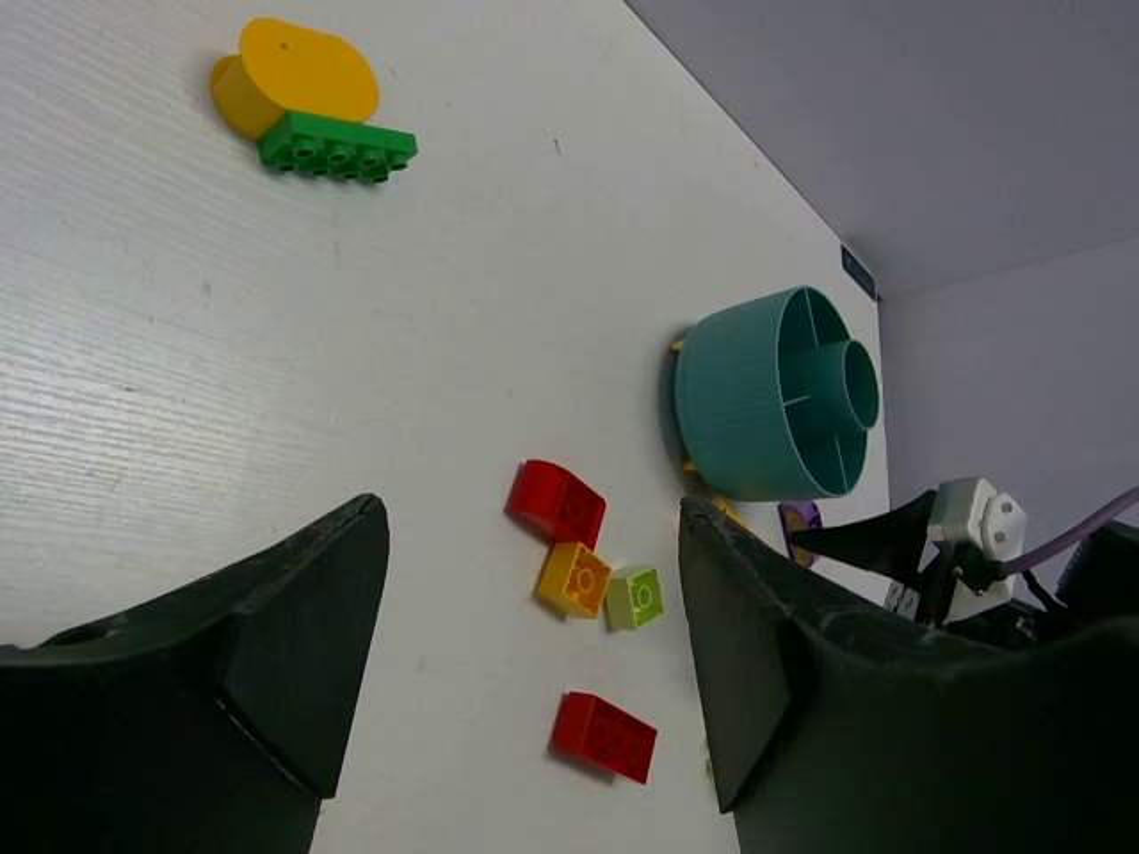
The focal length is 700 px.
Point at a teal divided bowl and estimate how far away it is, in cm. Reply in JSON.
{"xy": [776, 390], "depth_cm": 42.7}
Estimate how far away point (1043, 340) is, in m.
0.81
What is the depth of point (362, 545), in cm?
13.0
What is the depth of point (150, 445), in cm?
25.6
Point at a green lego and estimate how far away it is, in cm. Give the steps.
Position in the image: (306, 143)
Endpoints: (263, 138), (409, 158)
Size in pixels = √((409 − 263)² + (158 − 138)²) = 147 px
Physical size ≈ 6.4 cm
Depth = focal length × physical size ÷ size in pixels = 700 × 6.4 ÷ 147 = 30.5 cm
